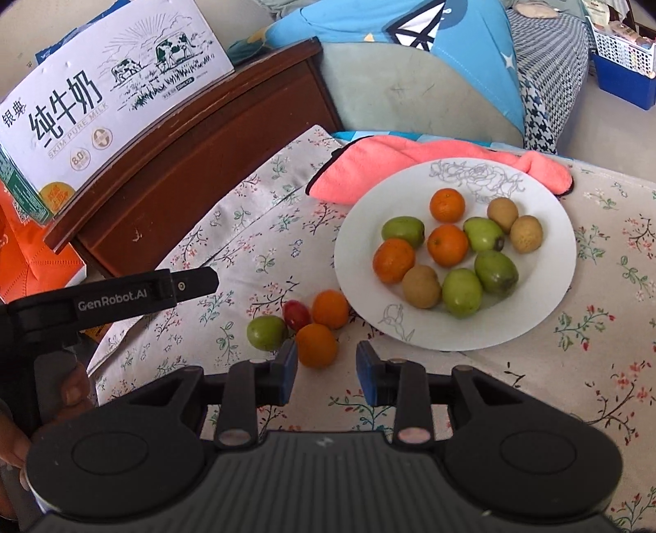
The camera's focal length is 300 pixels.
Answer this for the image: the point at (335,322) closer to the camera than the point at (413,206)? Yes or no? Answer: Yes
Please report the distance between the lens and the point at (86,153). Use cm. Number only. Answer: 29.5
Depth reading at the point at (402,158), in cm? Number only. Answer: 31.5
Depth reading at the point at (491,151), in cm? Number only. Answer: 27.9
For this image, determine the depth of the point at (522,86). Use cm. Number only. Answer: 29.2
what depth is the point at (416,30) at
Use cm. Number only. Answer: 27.4
